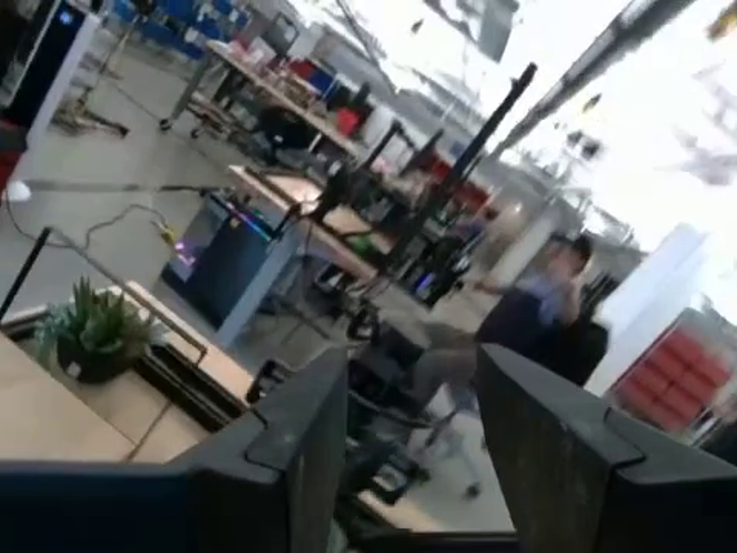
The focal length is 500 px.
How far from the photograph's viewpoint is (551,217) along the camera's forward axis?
422.7cm

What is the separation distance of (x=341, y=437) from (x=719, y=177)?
179.10 inches

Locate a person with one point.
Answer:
(542,309)

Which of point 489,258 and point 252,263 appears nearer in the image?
point 252,263

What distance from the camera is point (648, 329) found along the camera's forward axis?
11.709 ft

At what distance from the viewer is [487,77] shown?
14.502 feet

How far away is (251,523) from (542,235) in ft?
14.451

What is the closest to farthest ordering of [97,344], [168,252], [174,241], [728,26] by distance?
1. [97,344]
2. [168,252]
3. [174,241]
4. [728,26]

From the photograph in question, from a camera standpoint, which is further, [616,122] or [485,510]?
[616,122]

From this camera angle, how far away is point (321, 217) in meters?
2.331

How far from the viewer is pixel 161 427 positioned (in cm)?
61.0

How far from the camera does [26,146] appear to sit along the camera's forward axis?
210.5 cm

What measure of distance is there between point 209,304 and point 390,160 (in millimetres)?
1963

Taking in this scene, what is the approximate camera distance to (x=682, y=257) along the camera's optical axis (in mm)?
3563

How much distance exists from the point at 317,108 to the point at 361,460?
435.1 cm

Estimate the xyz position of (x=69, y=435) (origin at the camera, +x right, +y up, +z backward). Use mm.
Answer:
(-283, -151, -461)

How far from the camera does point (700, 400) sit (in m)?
3.314

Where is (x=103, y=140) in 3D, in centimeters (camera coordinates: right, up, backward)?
(-197.1, 101.0, -364.8)
